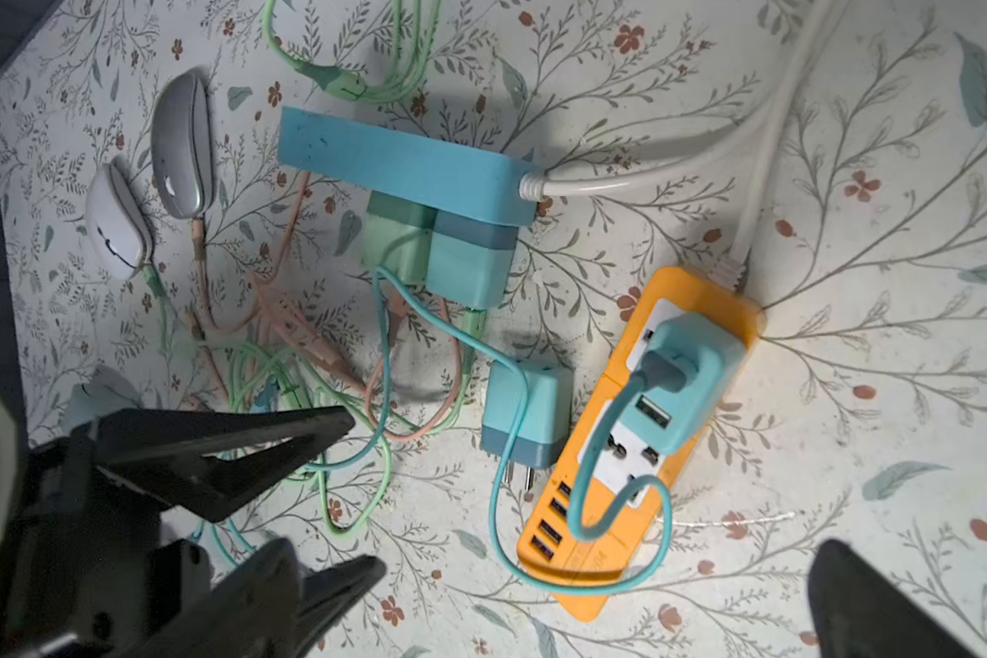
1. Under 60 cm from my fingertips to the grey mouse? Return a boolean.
True
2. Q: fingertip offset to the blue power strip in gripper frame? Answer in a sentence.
Move the gripper 8.1 cm to the left, 2.1 cm up and 19.3 cm forward.
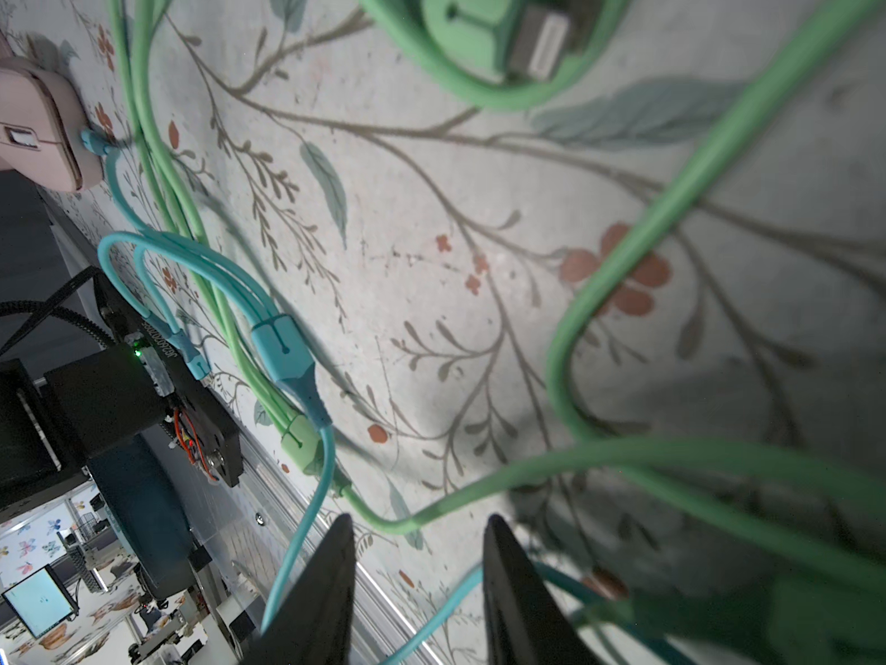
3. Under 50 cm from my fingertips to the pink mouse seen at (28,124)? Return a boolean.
True
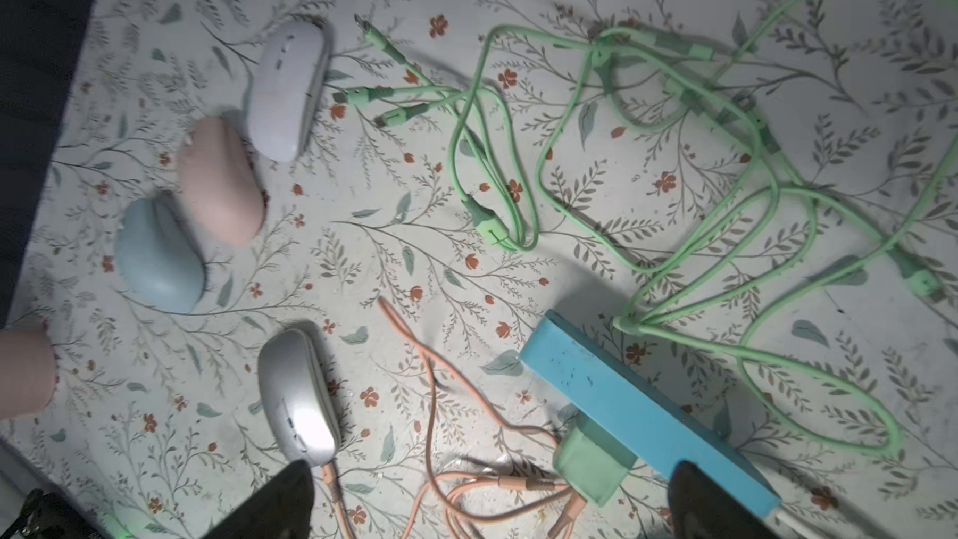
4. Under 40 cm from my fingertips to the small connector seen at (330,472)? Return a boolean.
True
